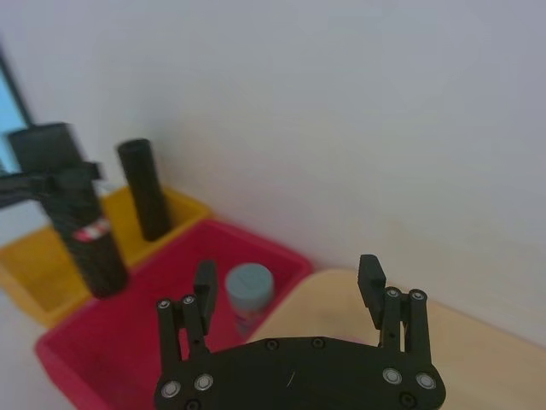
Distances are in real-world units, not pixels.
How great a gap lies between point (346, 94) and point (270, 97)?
0.291ft

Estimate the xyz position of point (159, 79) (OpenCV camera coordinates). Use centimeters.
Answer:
(-15.1, -16.5, 43.6)

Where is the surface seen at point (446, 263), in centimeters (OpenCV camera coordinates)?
(15.7, 5.3, 30.5)

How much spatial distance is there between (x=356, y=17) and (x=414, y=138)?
0.338 ft

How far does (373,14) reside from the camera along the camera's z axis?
9.52 inches

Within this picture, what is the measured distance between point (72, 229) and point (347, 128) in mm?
252

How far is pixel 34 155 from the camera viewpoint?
243 mm

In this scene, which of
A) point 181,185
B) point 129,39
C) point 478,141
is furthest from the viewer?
point 181,185

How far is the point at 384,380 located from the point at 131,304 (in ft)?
1.198

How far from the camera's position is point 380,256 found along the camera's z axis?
0.352m

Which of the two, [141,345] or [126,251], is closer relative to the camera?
[141,345]

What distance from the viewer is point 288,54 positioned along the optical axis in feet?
0.998

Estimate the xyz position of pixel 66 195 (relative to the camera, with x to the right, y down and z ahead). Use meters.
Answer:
(-0.161, -0.008, 0.257)

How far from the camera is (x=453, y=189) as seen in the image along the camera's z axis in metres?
0.267

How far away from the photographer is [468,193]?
0.855ft

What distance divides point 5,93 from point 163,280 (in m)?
0.692

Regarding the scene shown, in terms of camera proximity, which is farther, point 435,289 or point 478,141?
point 435,289

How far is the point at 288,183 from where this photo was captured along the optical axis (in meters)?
0.386

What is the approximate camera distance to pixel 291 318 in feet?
1.164

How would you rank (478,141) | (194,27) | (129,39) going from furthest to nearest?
(129,39) > (194,27) > (478,141)

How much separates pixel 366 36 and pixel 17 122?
2.996ft

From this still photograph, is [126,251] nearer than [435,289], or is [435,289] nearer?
[435,289]

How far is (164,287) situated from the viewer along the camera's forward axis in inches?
17.07
